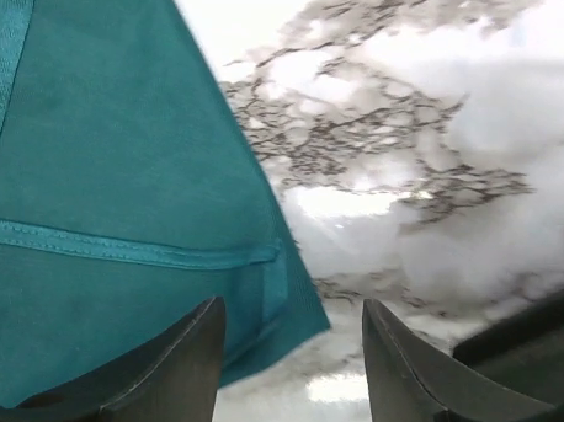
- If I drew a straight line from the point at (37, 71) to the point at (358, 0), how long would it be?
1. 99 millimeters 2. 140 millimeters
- 2
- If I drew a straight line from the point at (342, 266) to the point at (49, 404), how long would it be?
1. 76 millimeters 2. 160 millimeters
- 2
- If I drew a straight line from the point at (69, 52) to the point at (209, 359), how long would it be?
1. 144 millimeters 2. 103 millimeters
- 1
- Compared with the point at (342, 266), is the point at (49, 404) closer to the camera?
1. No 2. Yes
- 2
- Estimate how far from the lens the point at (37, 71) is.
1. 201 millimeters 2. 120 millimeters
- 1
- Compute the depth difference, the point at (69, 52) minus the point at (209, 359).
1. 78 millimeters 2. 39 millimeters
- 1
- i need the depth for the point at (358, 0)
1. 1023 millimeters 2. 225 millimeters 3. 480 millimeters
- 2
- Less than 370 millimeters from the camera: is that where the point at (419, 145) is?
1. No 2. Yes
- 2
